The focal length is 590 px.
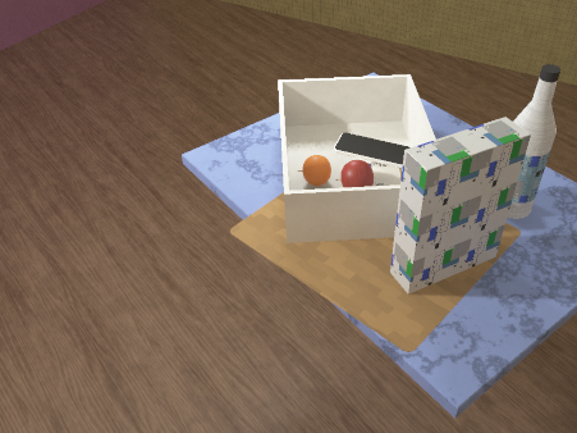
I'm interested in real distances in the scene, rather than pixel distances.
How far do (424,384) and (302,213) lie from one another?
36.0cm

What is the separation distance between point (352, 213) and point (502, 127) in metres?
0.30

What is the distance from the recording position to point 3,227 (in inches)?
100.20

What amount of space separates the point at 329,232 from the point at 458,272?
24.3 cm

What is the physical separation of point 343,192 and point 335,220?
2.64 inches

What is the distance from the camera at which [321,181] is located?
1190mm

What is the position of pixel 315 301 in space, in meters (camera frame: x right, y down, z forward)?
(0.101, 0.316, 2.174)

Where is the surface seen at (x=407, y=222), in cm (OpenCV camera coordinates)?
(18.9, 0.9, 92.1)

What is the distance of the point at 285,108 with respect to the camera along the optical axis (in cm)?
135.9

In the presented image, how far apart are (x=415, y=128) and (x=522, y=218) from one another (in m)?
0.30

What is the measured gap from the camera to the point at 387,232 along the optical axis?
1.09 metres

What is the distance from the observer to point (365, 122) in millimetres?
1392

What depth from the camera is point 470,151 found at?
0.85m

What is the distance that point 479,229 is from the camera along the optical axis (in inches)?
38.36

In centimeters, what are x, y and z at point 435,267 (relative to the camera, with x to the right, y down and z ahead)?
(25.0, 8.5, 98.4)

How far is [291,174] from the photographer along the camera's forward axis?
1.25 meters

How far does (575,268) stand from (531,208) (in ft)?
0.50

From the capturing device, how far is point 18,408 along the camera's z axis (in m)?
1.90
